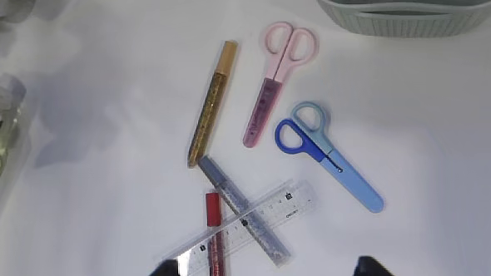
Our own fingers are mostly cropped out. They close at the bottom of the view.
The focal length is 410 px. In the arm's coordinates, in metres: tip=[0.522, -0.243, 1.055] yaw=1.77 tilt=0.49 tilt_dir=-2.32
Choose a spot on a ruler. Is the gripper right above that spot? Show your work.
Ruler: at (289, 201)
Going straight down, the gripper lands at: (344, 201)
Offset right in the picture ≈ -0.049 m
Offset up in the picture ≈ 0.000 m
Picture right, in the arm's axes = (cos(yaw), sin(yaw)) = (cos(1.77), sin(1.77)) = (-0.198, 0.980)
Picture up, in the arm's axes = (-sin(yaw), cos(yaw)) = (-0.980, -0.198)
Move = offset right × picture right + offset up × picture up = -0.049 × (-0.198, 0.980) + 0.000 × (-0.980, -0.198) = (0.010, -0.048) m
Target = tip + move = (0.522, -0.243) + (0.010, -0.048) = (0.532, -0.291) m
Length of the move = √(0.010² + (-0.048)²) = 0.049 m
Lined up (within 0.02 m)? 0.049 ≥ 0.02, so no
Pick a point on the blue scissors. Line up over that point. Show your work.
Blue scissors: at (317, 145)
Going straight down, the gripper lands at: (344, 201)
Offset right in the picture ≈ -0.024 m
Offset up in the picture ≈ 0.052 m
Picture right, in the arm's axes = (cos(yaw), sin(yaw)) = (cos(1.77), sin(1.77)) = (-0.198, 0.980)
Picture up, in the arm's axes = (-sin(yaw), cos(yaw)) = (-0.980, -0.198)
Move = offset right × picture right + offset up × picture up = -0.024 × (-0.198, 0.980) + 0.052 × (-0.980, -0.198) = (-0.046, -0.034) m
Target = tip + move = (0.522, -0.243) + (-0.046, -0.034) = (0.476, -0.277) m
Length of the move = √((-0.046)² + (-0.034)²) = 0.057 m
Already lined up (within 0.02 m)? 0.057 ≥ 0.02, so no
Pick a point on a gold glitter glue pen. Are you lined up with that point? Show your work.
Gold glitter glue pen: at (220, 76)
Going straight down, the gripper lands at: (344, 201)
Offset right in the picture ≈ -0.119 m
Offset up in the picture ≈ 0.121 m
Picture right, in the arm's axes = (cos(yaw), sin(yaw)) = (cos(1.77), sin(1.77)) = (-0.198, 0.980)
Picture up, in the arm's axes = (-sin(yaw), cos(yaw)) = (-0.980, -0.198)
Move = offset right × picture right + offset up × picture up = -0.119 × (-0.198, 0.980) + 0.121 × (-0.980, -0.198) = (-0.095, -0.141) m
Target = tip + move = (0.522, -0.243) + (-0.095, -0.141) = (0.427, -0.384) m
Length of the move = √((-0.095)² + (-0.141)²) = 0.170 m
Lined up (within 0.02 m)? 0.170 ≥ 0.02, so no
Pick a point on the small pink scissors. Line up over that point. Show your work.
Small pink scissors: at (281, 61)
Going straight down, the gripper lands at: (344, 201)
Offset right in the picture ≈ -0.061 m
Offset up in the picture ≈ 0.134 m
Picture right, in the arm's axes = (cos(yaw), sin(yaw)) = (cos(1.77), sin(1.77)) = (-0.198, 0.980)
Picture up, in the arm's axes = (-sin(yaw), cos(yaw)) = (-0.980, -0.198)
Move = offset right × picture right + offset up × picture up = -0.061 × (-0.198, 0.980) + 0.134 × (-0.980, -0.198) = (-0.119, -0.086) m
Target = tip + move = (0.522, -0.243) + (-0.119, -0.086) = (0.403, -0.329) m
Length of the move = √((-0.119)² + (-0.086)²) = 0.147 m
Already lined up (within 0.02 m)? 0.147 ≥ 0.02, so no
